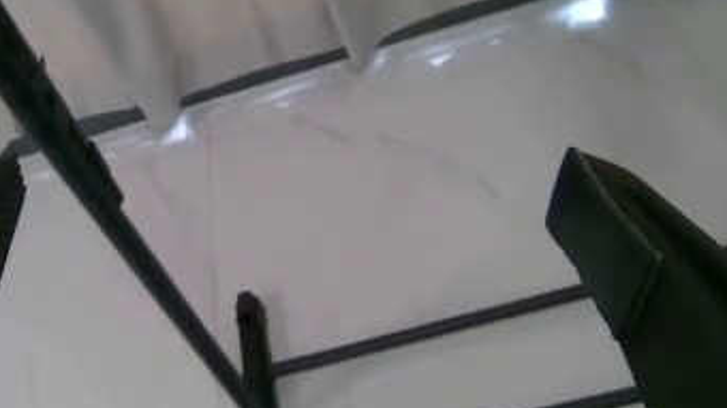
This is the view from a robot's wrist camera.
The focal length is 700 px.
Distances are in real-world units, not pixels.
Work out how far pixel 328,131 is from pixel 495,189. A rough figure will do. Say it as you would aloud. -> thirty-one centimetres
What distance is pixel 328,131 from the camera at? A rough figure will do. Say it as you would aloud. -> one hundred twenty-one centimetres
Estimate depth: pixel 495,189. A rough figure will do. Say it as you would aloud. -> one hundred six centimetres
How far does pixel 125,95 lie from the point of view of this shot? A rough figure will do. Say it as you would aloud. -> one hundred twenty-six centimetres
Which object, pixel 550,323 or pixel 78,22, has more distance to the camera? -> pixel 78,22
i need the depth for pixel 467,127
A rough figure will do. Say it as you would aloud. -> one hundred fifteen centimetres
At what distance from the camera does pixel 116,116 appear? A rough figure will do. Say it as you would aloud. -> one hundred twenty-nine centimetres
